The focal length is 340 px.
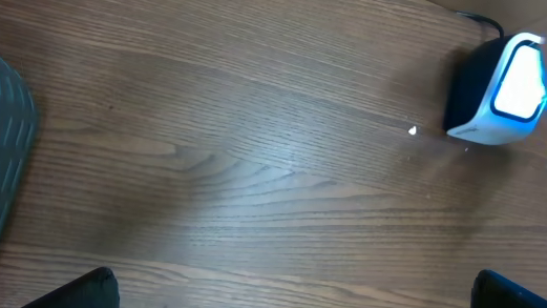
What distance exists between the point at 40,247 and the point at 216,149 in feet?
0.632

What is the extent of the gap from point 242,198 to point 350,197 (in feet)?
0.431

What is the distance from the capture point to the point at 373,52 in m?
0.420

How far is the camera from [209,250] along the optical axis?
37.0 centimetres

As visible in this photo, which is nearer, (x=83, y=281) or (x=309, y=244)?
(x=83, y=281)

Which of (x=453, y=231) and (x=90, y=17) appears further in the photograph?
(x=453, y=231)

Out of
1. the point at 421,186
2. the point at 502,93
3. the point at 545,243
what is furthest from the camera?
the point at 545,243

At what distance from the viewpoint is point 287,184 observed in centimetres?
39.2

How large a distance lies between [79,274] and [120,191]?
0.090 m

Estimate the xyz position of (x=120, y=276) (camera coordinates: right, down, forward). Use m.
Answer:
(-0.156, 0.125, 0.349)

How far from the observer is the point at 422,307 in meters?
0.432

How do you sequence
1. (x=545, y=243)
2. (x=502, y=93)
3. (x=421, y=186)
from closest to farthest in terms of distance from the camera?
(x=502, y=93)
(x=421, y=186)
(x=545, y=243)

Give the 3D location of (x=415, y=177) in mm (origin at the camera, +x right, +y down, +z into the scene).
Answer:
(184, 30, 431)

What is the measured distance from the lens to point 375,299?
416mm

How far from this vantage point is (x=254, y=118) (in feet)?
1.260

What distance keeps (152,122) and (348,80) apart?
8.97 inches

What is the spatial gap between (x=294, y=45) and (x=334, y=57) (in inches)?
1.99

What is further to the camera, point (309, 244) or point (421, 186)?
point (421, 186)

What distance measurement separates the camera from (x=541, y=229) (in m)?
0.482

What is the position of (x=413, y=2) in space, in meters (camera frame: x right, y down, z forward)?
(0.179, -0.194, 0.434)

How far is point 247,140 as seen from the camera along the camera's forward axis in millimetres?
382

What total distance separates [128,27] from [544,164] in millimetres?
583

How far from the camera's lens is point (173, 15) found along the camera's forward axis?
36.6cm
